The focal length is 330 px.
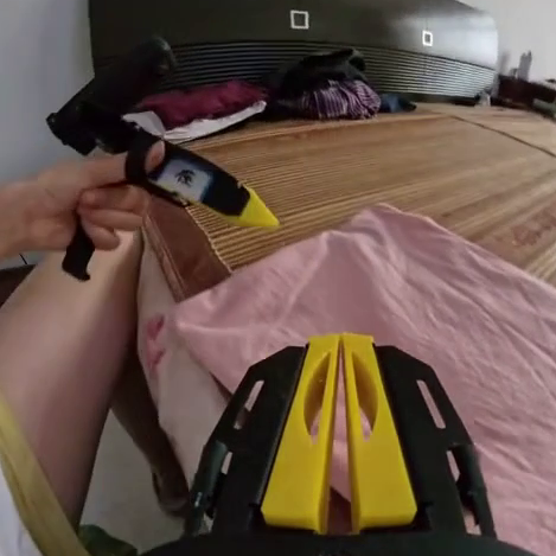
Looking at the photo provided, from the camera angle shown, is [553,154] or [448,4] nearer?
[553,154]

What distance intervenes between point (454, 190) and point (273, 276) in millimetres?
509

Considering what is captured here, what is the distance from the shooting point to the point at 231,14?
4.038 ft

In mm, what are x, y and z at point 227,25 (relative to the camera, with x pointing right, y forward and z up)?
(-264, 1246, 1098)

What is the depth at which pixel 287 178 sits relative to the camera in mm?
696

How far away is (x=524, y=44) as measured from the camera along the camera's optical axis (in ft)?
7.146

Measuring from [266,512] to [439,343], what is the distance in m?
0.302

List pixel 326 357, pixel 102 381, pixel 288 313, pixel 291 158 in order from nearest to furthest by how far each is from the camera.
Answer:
pixel 326 357
pixel 288 313
pixel 102 381
pixel 291 158

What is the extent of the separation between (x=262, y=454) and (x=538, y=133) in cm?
193.5

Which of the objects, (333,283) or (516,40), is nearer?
(333,283)

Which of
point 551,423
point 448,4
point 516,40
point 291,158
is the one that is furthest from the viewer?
point 516,40

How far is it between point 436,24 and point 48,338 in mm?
2527

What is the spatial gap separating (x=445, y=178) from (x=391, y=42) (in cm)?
148.2

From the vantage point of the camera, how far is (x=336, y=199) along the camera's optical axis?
24.28 inches

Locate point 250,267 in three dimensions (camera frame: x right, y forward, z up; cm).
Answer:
(-3.4, 41.4, 1.3)

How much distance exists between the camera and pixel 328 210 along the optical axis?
1.913ft

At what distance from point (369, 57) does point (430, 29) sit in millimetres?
598

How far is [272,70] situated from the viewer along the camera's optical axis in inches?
56.27

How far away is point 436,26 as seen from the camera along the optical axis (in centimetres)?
168.7

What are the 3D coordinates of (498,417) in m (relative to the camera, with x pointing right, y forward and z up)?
(0.190, 0.235, -0.123)

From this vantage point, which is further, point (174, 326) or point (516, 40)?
point (516, 40)

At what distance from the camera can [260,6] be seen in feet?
4.131

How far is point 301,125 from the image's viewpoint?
3.456 feet
